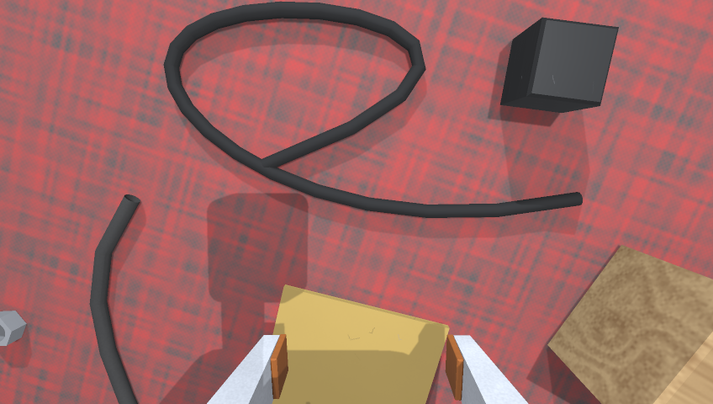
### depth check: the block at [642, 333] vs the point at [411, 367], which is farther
point at [411, 367]

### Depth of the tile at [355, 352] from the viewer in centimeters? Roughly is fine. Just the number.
15

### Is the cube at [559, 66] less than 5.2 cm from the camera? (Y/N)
N

